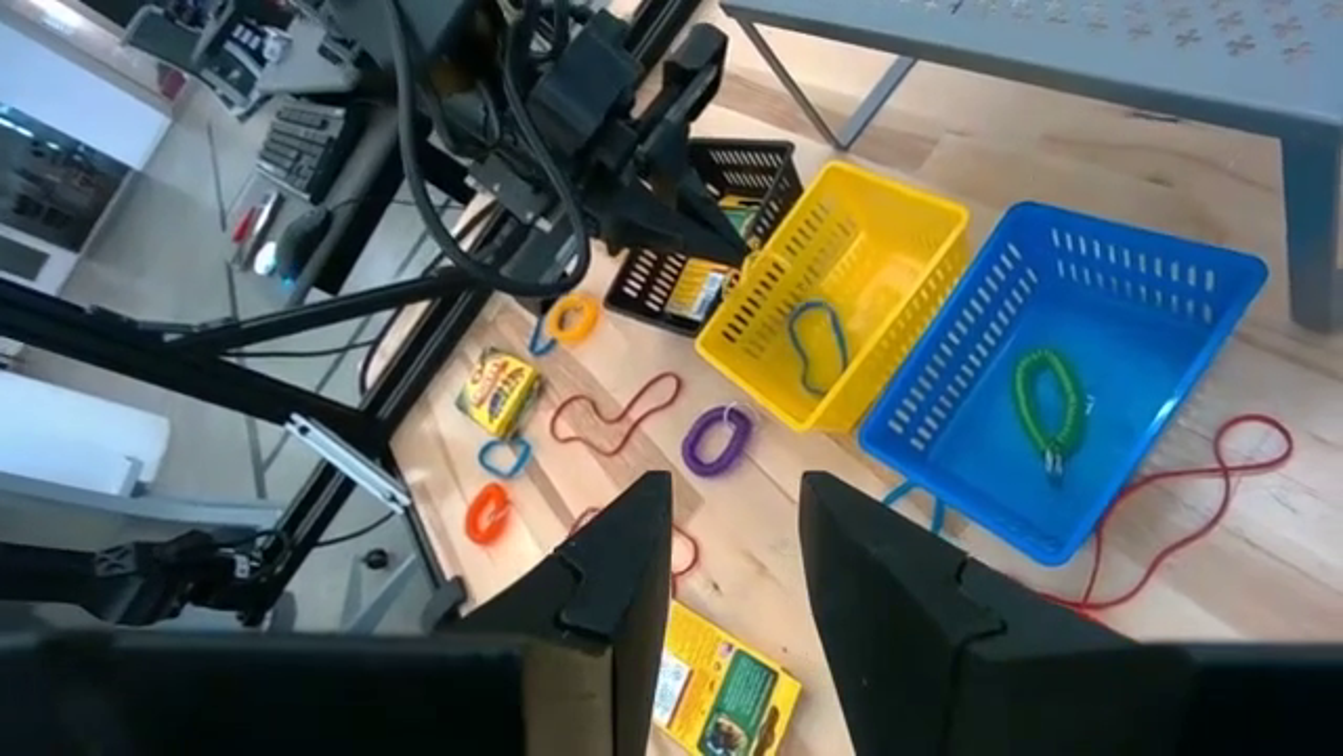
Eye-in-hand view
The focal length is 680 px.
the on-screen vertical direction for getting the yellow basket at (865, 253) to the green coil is down
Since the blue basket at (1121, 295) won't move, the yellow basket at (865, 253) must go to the right in the image to meet it.
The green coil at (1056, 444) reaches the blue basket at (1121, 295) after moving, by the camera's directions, 38 millimetres to the right, 76 millimetres up and 8 millimetres forward.
